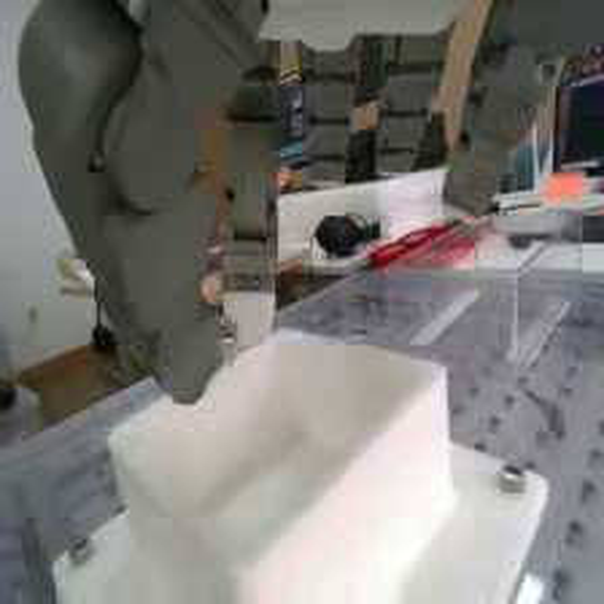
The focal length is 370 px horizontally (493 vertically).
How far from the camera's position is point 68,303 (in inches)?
116.47

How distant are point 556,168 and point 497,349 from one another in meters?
0.854

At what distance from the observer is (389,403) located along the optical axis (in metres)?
0.145

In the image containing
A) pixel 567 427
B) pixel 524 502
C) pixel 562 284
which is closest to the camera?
pixel 524 502

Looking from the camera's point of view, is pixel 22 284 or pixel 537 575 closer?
pixel 537 575

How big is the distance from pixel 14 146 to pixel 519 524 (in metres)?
3.437

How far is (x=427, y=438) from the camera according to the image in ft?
0.498

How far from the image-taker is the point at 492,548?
151 millimetres

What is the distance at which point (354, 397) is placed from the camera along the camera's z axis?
0.497ft

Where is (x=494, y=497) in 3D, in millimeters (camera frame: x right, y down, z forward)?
(88, 69, 171)

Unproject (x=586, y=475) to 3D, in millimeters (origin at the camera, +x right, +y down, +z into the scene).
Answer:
(137, 64, 178)

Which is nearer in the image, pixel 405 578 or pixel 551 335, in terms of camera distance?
pixel 405 578

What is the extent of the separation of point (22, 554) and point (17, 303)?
321.3 centimetres

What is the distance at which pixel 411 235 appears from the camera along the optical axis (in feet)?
3.322

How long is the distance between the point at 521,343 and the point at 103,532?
308 mm

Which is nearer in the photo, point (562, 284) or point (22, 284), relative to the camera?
point (562, 284)

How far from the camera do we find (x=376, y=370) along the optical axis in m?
0.162

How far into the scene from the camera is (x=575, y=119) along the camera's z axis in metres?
0.898

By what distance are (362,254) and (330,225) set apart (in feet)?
0.411

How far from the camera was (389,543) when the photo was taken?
0.139m

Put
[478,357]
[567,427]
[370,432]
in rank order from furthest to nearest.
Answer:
[478,357], [567,427], [370,432]

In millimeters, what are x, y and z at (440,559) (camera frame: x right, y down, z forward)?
(55, 80, 150)
